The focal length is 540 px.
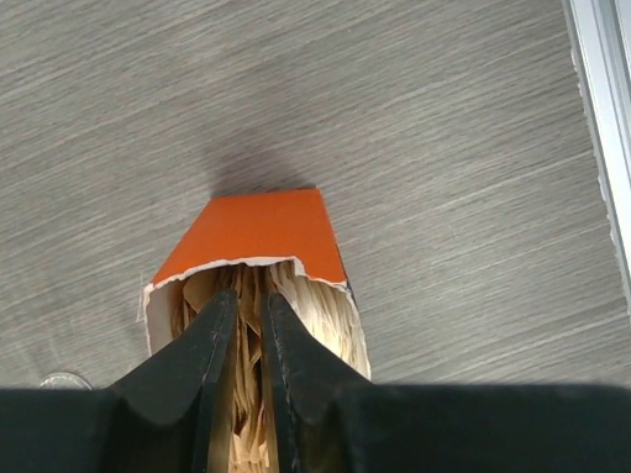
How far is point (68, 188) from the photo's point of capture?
250mm

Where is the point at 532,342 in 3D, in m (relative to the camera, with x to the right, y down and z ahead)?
(0.113, 0.056, 0.293)

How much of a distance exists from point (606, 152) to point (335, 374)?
9.44 inches

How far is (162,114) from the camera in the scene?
0.809 ft

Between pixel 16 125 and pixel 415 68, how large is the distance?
7.49 inches

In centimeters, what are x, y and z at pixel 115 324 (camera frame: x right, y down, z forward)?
(-10.5, 4.6, 26.9)

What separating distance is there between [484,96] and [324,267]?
0.509ft

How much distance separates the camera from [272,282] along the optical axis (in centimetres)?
16.6

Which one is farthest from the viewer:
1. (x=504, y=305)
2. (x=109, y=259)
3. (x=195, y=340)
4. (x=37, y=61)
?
(x=504, y=305)

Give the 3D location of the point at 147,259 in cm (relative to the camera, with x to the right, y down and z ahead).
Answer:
(-8.5, 1.2, 26.3)

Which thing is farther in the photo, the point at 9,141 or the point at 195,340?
the point at 9,141

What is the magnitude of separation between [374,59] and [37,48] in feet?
0.512

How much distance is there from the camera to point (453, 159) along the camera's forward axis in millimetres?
266

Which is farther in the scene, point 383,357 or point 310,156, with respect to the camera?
point 383,357

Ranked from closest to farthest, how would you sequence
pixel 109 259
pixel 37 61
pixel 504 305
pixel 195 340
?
1. pixel 195 340
2. pixel 37 61
3. pixel 109 259
4. pixel 504 305

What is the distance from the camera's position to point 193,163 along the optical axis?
25.4cm

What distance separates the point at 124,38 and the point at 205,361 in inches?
7.69

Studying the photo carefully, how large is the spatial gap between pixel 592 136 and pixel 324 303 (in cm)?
18.2

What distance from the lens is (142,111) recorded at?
0.246 meters

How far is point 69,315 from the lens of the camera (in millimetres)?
266

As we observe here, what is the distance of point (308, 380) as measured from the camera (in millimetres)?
84

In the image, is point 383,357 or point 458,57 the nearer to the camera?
point 458,57

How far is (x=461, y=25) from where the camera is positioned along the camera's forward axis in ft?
0.823
